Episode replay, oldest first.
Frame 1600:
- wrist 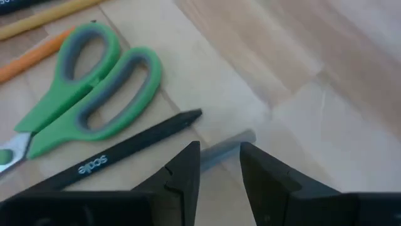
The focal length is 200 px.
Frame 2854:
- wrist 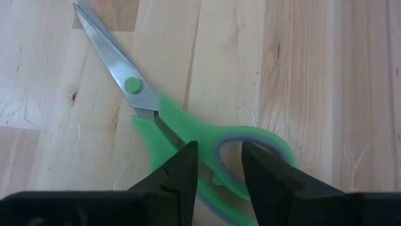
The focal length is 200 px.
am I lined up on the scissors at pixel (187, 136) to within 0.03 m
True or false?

True.

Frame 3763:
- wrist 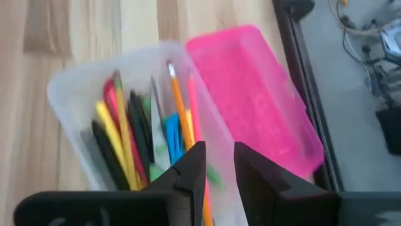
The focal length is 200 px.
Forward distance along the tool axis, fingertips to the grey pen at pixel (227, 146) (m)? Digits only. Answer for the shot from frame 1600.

0.013

